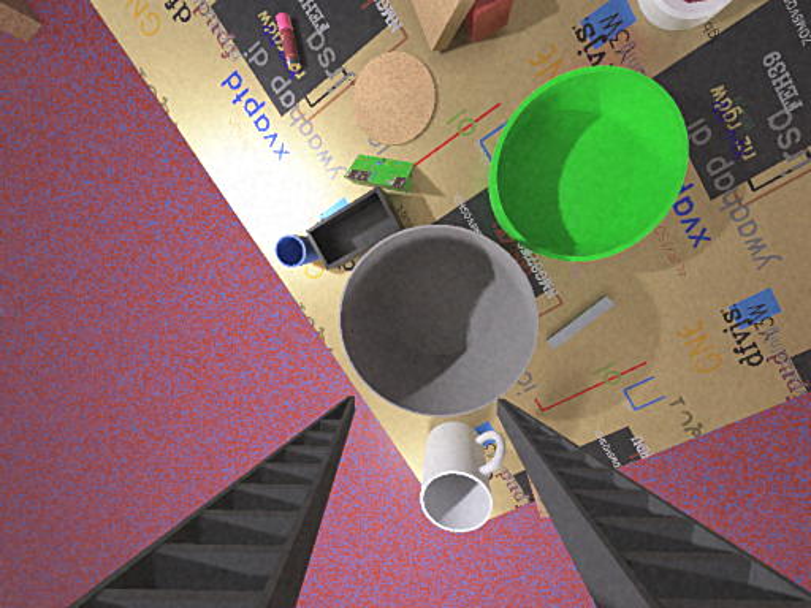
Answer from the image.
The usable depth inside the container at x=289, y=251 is 47 mm.
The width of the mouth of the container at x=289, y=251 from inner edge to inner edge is 33 mm.
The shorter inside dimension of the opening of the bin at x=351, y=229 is 42 mm.
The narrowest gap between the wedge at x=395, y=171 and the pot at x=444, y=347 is 53 mm.
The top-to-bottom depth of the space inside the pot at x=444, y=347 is 119 mm.
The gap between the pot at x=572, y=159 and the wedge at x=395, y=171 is 86 mm.
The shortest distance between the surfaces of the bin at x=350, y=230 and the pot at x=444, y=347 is 14 mm.
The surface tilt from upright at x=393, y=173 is 37 degrees.
